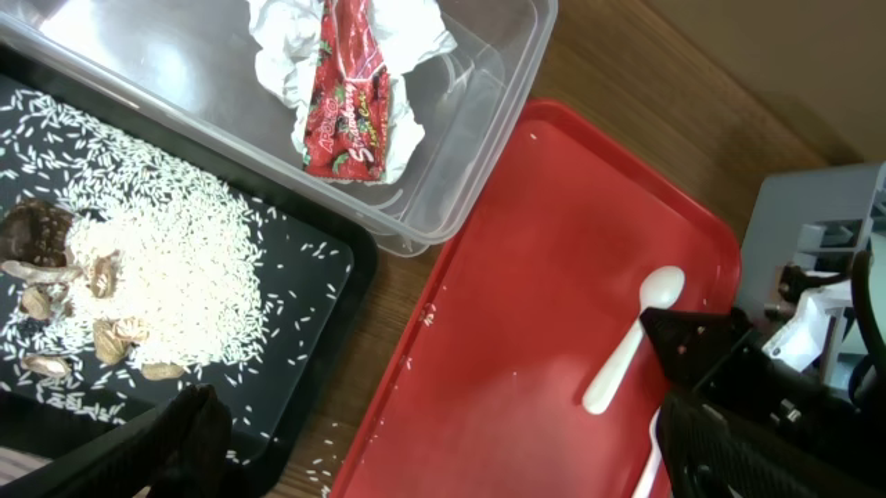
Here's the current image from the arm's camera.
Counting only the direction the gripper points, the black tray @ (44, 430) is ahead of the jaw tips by 11.9 centimetres.
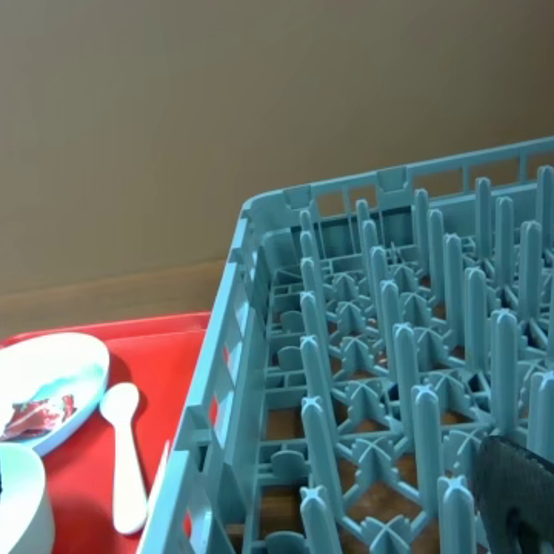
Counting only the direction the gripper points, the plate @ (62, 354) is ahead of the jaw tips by 34.3 centimetres.
